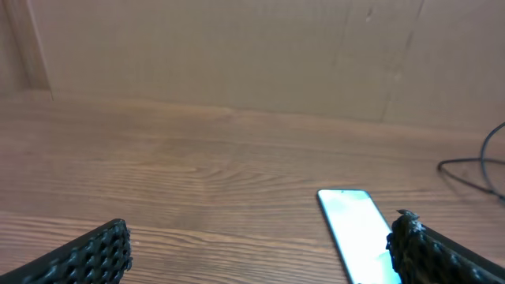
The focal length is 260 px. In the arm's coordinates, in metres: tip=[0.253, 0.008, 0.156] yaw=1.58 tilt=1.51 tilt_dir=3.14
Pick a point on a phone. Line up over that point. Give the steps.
Phone: at (360, 229)
Going straight down, the gripper lands: below the image
Offset right in the image ≈ 0.149 m
Offset up in the image ≈ 0.152 m
Image right, in the arm's axes = (cos(yaw), sin(yaw)) = (cos(1.58), sin(1.58)) = (-0.009, 1.000)
Image up, in the arm's axes = (-sin(yaw), cos(yaw)) = (-1.000, -0.009)
Move = offset right · image right + offset up · image up = 0.149 · (-0.009, 1.000) + 0.152 · (-1.000, -0.009) = (-0.153, 0.148) m
Target = tip + move = (0.253, 0.008) + (-0.153, 0.148) = (0.100, 0.156) m
Distance to move = √((-0.153)² + 0.148²) = 0.213 m
Lined up before moving (within 0.02 m)? 0.213 ≥ 0.02, so no
